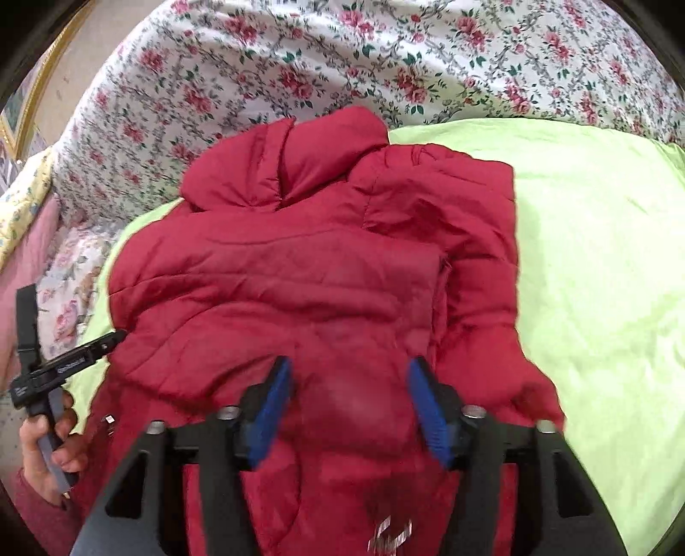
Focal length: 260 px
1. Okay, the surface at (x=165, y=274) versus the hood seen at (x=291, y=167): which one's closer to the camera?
The surface at (x=165, y=274).
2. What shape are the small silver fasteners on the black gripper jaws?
round
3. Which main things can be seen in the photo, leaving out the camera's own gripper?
puffy jacket, floral fabric, green sheet, hand, black handheld tool
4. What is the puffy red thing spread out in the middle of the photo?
a padded jacket
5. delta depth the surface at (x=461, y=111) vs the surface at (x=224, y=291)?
0.121m.
